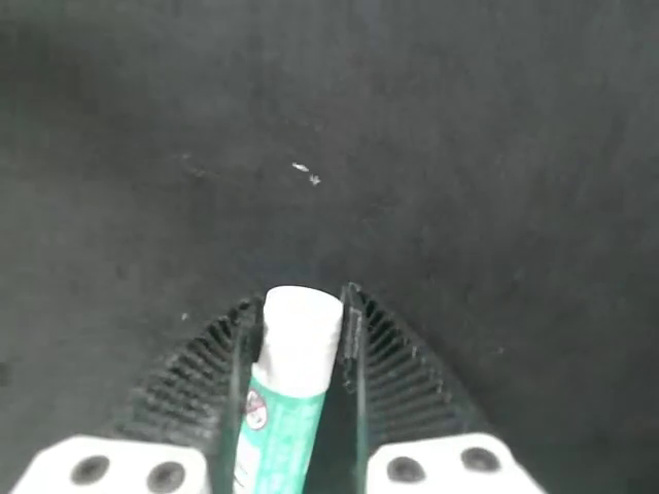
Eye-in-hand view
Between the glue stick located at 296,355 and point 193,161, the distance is 0.070 m.
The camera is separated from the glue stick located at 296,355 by 0.122 m.
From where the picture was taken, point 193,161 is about 0.148 m away.
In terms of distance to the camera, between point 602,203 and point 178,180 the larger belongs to point 178,180.
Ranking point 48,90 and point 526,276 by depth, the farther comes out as point 48,90.
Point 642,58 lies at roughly 0.115 m from the camera.
